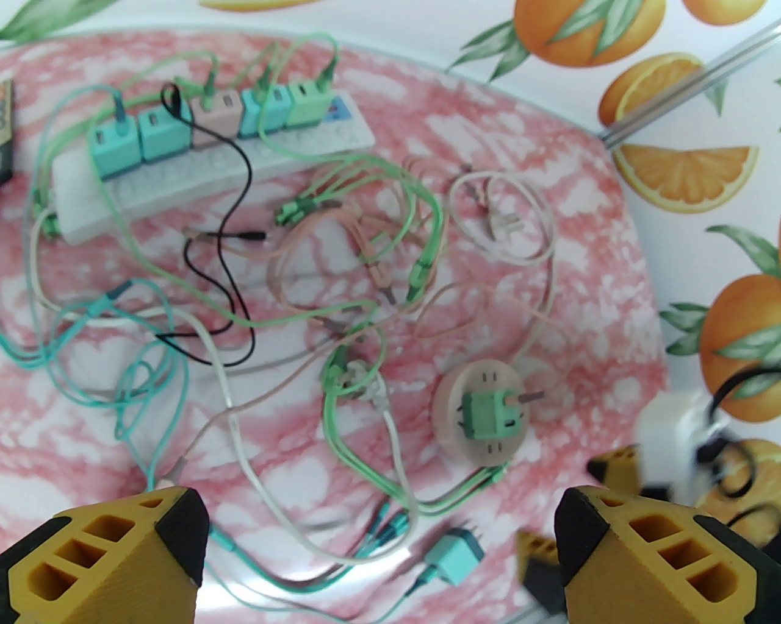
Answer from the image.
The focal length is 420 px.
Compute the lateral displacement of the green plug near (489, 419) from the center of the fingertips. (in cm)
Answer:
Right: 10.0 cm.
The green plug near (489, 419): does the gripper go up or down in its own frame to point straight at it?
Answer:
Down.
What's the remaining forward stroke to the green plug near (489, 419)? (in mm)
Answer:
Around 174 mm.
